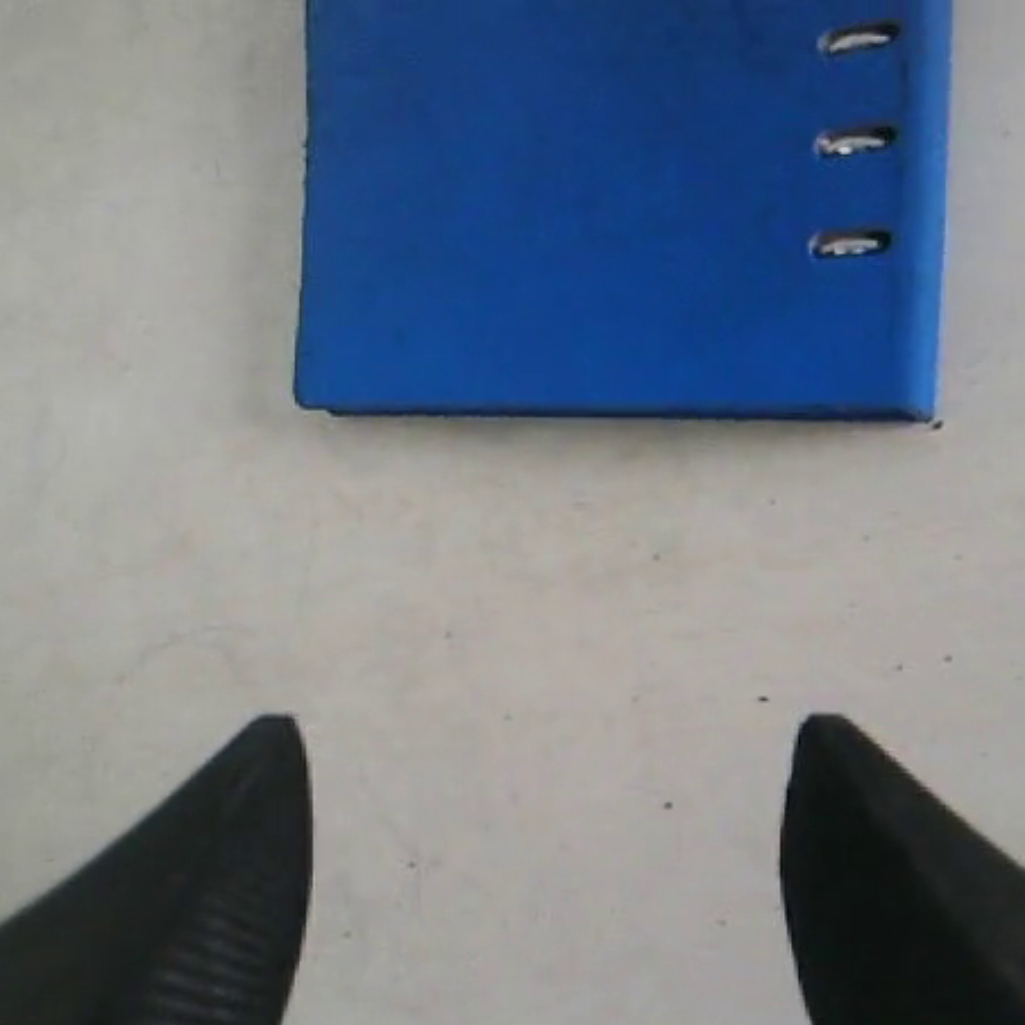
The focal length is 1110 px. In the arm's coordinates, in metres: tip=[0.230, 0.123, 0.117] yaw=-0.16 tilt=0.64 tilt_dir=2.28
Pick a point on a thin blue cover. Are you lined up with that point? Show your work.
Thin blue cover: at (570, 198)
Going straight down, the gripper lands at: (835, 681)
Error right in the picture ≈ -0.052 m
Error up in the picture ≈ 0.102 m
Picture right, in the arm's axes = (cos(yaw), sin(yaw)) = (cos(-0.16), sin(-0.16)) = (0.987, -0.159)
Picture up, in the arm's axes = (-sin(yaw), cos(yaw)) = (0.159, 0.987)
Move = error right × picture right + error up × picture up = -0.052 × (0.987, -0.159) + 0.102 × (0.159, 0.987) = (-0.035, 0.109) m
Target = tip + move = (0.230, 0.123) + (-0.035, 0.109) = (0.195, 0.232) m
Length of the move = √((-0.035)² + 0.109²) = 0.114 m
Lined up (within 0.02 m)? 0.114 ≥ 0.02, so no
